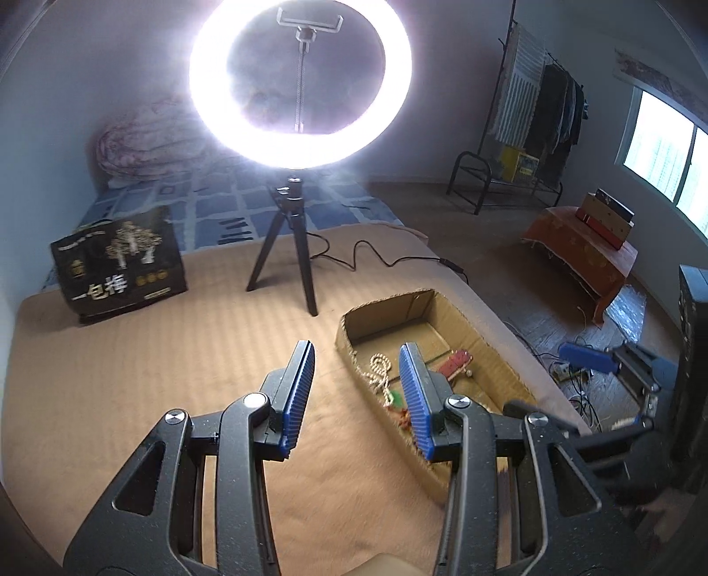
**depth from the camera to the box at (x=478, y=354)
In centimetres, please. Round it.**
35 cm, roughly.

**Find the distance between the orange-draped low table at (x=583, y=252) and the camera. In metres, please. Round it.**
It's about 1.13 m away.

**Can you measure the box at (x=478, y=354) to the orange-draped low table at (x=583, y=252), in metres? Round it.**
Around 1.38 m, point to point.

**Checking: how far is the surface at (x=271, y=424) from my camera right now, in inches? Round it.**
Estimated at 3 in.

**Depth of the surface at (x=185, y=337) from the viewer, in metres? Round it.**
Roughly 0.34 m from the viewpoint.

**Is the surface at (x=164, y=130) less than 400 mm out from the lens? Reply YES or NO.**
NO

